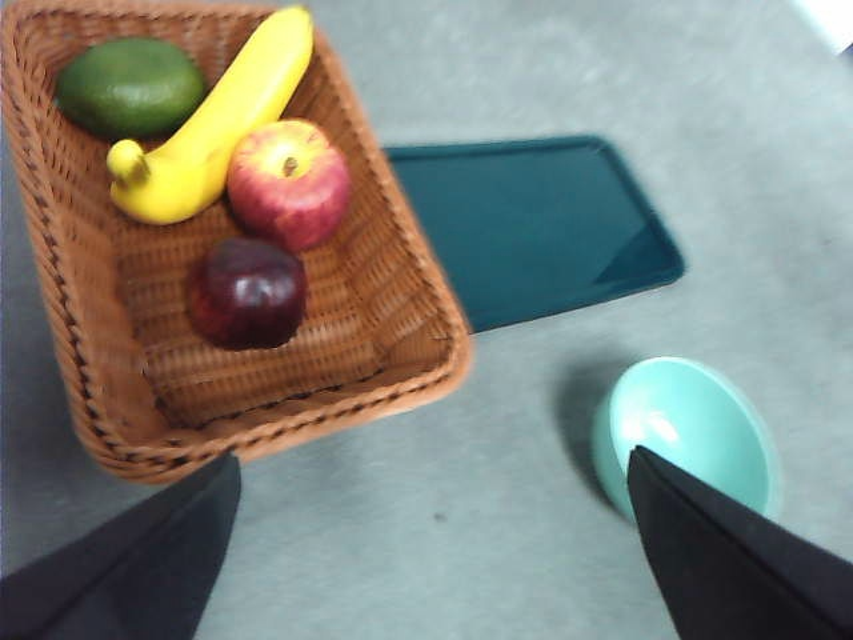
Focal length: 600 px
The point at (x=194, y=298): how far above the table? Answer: 4.7 cm
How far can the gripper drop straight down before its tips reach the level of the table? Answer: 22.7 cm
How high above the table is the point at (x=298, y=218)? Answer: 6.4 cm
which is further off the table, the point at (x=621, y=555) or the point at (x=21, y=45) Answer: the point at (x=21, y=45)
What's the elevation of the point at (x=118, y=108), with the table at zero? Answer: 5.0 cm
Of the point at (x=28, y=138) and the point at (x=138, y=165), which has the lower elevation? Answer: the point at (x=28, y=138)
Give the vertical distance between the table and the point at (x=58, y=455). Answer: 0.0 cm
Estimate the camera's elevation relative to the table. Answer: 34.1 cm
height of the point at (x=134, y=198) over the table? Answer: 6.6 cm
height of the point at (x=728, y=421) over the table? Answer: 4.1 cm
